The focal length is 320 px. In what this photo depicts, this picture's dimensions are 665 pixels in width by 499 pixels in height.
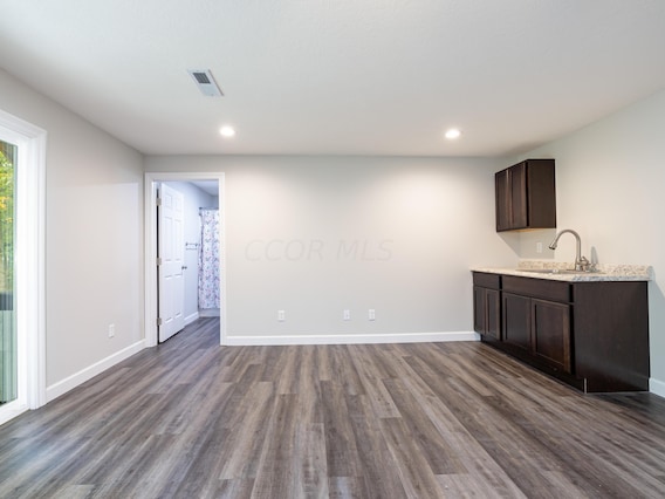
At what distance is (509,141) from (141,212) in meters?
4.50

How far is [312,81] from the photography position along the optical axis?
236 centimetres

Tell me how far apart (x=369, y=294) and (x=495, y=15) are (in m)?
3.10

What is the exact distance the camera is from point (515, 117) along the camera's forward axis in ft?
10.2

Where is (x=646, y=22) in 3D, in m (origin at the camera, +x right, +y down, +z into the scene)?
(1.74, -1.26, 1.86)

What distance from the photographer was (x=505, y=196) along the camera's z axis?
4.15 metres

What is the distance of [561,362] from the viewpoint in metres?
2.88

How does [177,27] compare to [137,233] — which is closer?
[177,27]

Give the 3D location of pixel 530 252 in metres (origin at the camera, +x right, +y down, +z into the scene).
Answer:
(2.51, 0.04, 4.19)

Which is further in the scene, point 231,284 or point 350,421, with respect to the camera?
point 231,284

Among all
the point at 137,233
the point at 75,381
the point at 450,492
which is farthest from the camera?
the point at 137,233

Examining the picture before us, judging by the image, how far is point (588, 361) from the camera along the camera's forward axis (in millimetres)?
2750

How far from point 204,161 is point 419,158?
9.26ft

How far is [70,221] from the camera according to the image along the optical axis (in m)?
2.70

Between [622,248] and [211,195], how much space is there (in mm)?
6316

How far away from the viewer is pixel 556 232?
379 centimetres

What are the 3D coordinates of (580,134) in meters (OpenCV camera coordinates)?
(2.56, -1.20, 3.45)

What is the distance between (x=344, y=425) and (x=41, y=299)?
8.07 ft

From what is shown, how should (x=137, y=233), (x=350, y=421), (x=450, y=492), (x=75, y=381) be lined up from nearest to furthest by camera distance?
(x=450, y=492) → (x=350, y=421) → (x=75, y=381) → (x=137, y=233)

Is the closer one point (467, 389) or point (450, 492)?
point (450, 492)

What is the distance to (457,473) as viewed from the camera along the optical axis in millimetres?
1691

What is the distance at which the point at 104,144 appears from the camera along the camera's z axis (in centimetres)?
321

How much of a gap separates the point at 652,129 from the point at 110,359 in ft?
17.6
